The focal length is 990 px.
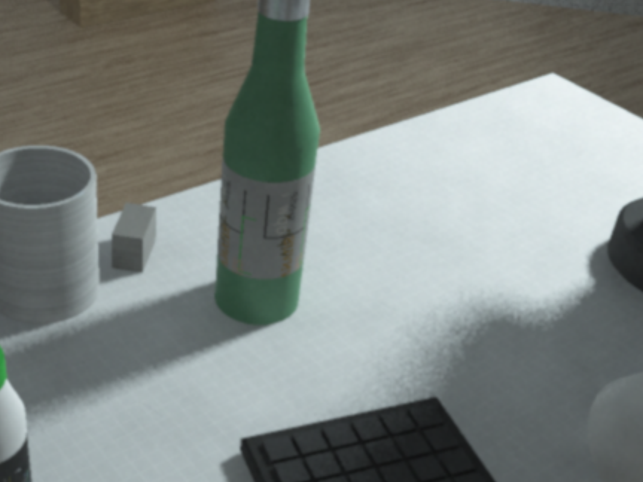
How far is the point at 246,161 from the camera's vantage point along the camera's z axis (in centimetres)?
61.0

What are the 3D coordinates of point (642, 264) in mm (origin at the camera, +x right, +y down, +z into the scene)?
(236, 17, 750)

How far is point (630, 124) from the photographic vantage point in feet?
3.248

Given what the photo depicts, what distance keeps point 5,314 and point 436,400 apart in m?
0.291

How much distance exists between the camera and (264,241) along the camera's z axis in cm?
64.0

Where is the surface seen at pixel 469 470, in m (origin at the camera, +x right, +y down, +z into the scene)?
(0.085, 0.132, 0.571)

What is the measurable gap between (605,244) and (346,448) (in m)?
0.339

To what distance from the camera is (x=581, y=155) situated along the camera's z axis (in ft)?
3.044

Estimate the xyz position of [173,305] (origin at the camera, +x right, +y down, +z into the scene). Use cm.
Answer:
(-10.3, 4.5, 68.7)

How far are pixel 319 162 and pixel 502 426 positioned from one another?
324mm

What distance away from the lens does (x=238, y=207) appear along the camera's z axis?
631mm

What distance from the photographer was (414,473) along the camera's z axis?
566 mm

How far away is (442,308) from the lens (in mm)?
718

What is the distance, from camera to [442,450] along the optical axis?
0.582 meters

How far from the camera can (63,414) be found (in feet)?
1.939
